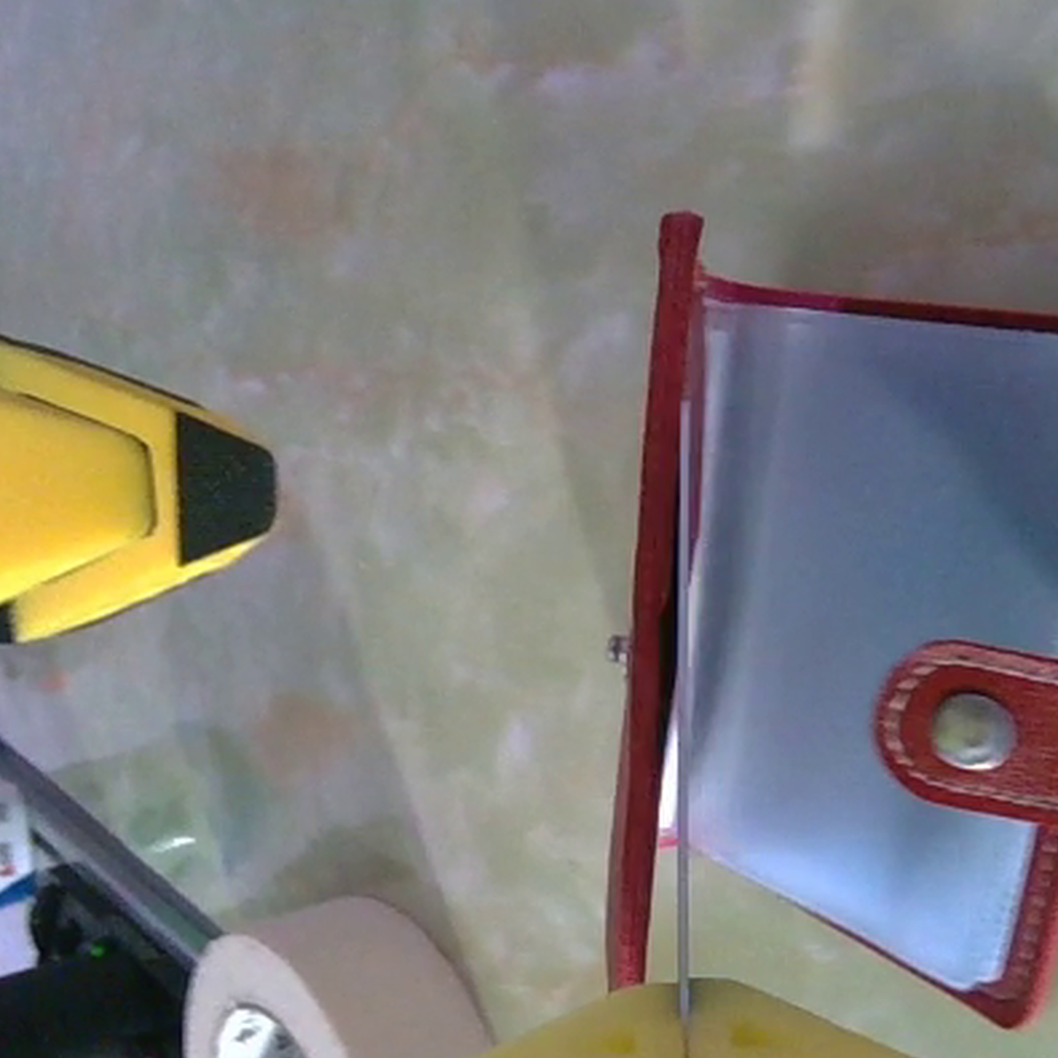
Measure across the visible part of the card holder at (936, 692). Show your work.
True span ~ 9.6 cm
Edge pixels: (893, 957), (951, 309)
Span in the image = sqrt((951 - 893)**2 + (957 - 309)**2) = 651 px
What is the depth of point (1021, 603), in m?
0.137
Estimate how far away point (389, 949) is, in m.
0.268
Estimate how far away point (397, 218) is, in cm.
25.6
